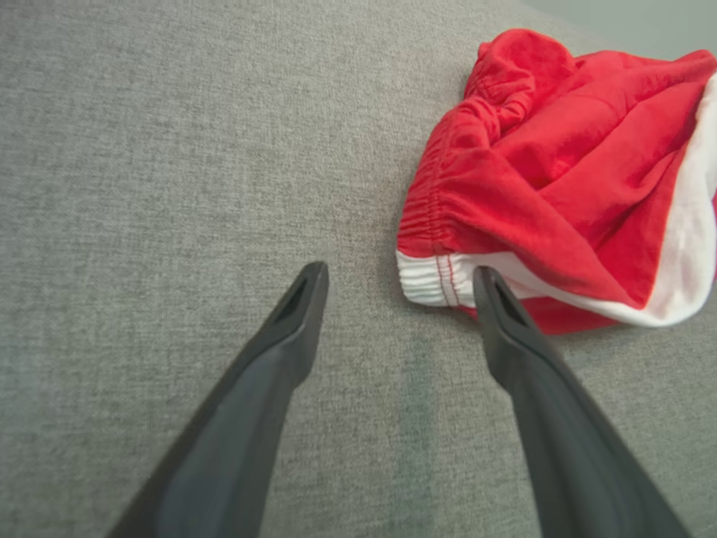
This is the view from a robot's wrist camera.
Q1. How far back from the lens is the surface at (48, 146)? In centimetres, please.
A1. 11.3 cm

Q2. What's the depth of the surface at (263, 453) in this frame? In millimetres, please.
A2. 68 mm

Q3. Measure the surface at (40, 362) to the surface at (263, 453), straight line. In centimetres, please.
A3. 6.7 cm

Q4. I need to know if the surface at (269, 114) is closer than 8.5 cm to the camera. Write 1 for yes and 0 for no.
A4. 0

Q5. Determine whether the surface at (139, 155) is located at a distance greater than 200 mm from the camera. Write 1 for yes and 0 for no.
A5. 0

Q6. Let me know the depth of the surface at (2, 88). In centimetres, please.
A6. 11.7 cm

